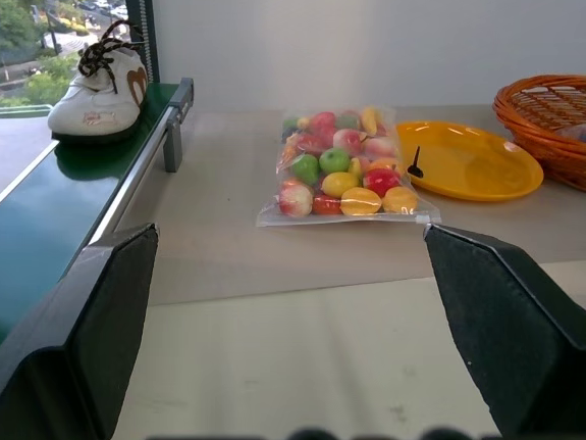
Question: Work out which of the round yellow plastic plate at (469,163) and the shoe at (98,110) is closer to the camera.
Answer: the shoe

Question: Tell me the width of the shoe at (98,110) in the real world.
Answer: about 7.0 centimeters

